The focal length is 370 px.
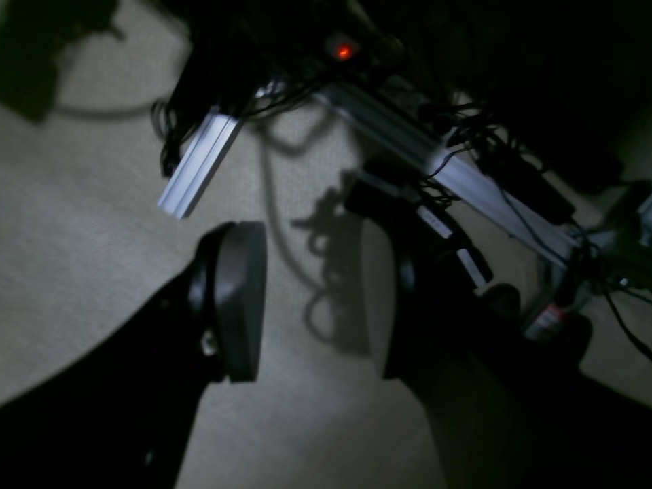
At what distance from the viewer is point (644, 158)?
0.295 m

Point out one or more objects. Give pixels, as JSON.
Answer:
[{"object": "small red light", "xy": [343, 51]}]

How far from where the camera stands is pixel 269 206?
28.5 cm

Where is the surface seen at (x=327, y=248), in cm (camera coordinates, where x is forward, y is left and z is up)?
(29.8, 0.0, -0.3)

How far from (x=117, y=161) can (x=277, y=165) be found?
11.6 cm

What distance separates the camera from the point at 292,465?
1.197ft

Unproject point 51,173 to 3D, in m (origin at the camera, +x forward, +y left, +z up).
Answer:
(0.263, 0.202, 0.052)

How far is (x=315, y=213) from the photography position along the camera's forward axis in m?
0.289

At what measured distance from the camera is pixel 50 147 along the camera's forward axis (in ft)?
0.844

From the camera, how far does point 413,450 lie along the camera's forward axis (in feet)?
1.207

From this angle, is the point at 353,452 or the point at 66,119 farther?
the point at 353,452

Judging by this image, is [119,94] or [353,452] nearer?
[119,94]

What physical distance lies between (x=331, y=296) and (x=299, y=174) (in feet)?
0.342

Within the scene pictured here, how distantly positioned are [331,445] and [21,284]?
1.007 feet

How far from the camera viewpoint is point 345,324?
1.046ft

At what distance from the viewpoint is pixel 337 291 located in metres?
0.310

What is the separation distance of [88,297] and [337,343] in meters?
0.211
